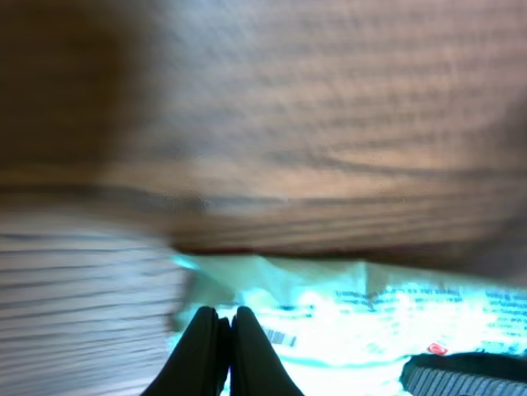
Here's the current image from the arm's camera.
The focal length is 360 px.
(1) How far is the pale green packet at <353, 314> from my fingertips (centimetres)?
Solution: 4.2 centimetres
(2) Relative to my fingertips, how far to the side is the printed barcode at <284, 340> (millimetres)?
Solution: right: 21 millimetres
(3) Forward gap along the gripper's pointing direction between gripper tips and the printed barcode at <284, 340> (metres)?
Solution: 0.008 metres
